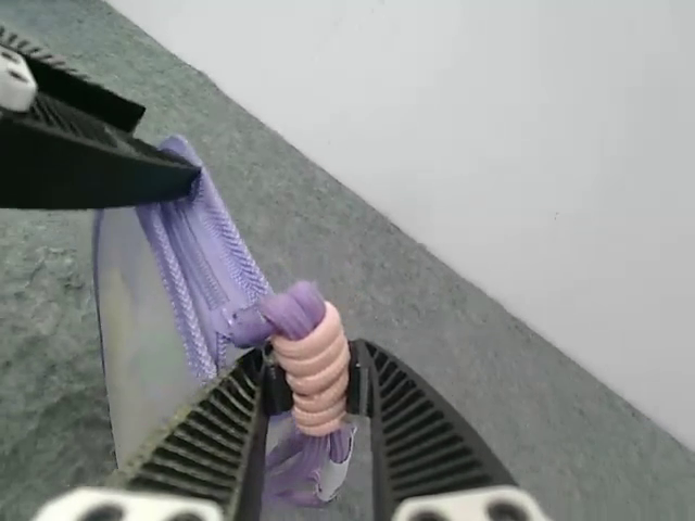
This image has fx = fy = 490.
Question: Is the separation between the surface at (253, 47) and the camera under 42 cm?
Answer: No

Question: Is the separation between the surface at (583, 51) and the camera under 90 cm?
Answer: Yes

Question: Is the separation between the surface at (567, 357) and the camera under 80 cm?
Answer: Yes

Question: Is the separation between the surface at (186, 178) and the camera under 9 cm?
Answer: No

Question: Is the separation between the surface at (615, 143) and the camera under 60 cm?
Answer: Yes

Question: Is the separation between the surface at (179, 53) and the camera under 30 cm?
Answer: No

Question: Find the distance between the surface at (615, 143) and the surface at (253, 47). Give it in centimetres.
Answer: Approx. 37.5 cm

Question: distance the surface at (567, 357) and the surface at (520, 398)
Give it in centimetres.
Answer: Approx. 12.1 cm

